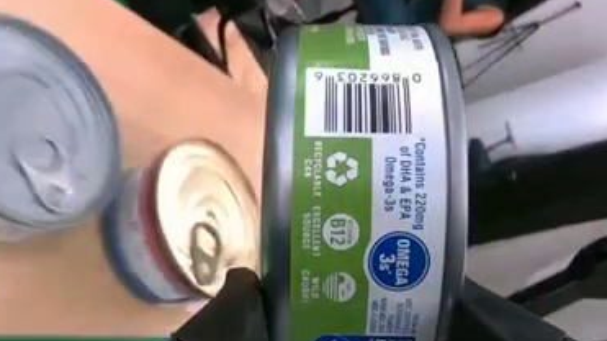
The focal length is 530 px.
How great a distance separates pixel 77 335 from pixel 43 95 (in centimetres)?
10.5

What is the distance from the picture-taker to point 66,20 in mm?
288

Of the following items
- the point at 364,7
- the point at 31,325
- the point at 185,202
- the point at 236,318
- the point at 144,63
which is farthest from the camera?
the point at 364,7

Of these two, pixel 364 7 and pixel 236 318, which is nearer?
pixel 236 318

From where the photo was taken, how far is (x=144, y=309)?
0.895ft

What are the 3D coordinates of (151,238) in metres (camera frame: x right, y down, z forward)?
(-0.072, 0.032, 0.248)

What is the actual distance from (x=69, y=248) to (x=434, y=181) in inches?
8.06

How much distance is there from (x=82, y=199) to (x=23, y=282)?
0.043m

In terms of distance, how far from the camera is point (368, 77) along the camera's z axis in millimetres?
92

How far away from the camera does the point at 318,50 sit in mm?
96

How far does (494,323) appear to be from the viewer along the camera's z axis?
76mm

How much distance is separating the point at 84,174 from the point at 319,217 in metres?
0.167

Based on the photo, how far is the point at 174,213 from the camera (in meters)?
0.257

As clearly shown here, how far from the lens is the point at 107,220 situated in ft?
0.861

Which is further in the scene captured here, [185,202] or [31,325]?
[185,202]

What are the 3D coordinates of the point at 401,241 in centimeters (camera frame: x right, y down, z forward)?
(1.6, 1.2, 8.6)

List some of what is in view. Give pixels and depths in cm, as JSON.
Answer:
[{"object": "silver tin", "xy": [0, 127], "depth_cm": 19.5}, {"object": "gold-lid tin", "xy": [187, 217], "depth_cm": 26.4}, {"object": "green-label tin", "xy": [368, 200], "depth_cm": 8.6}]

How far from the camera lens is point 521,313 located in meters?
0.080
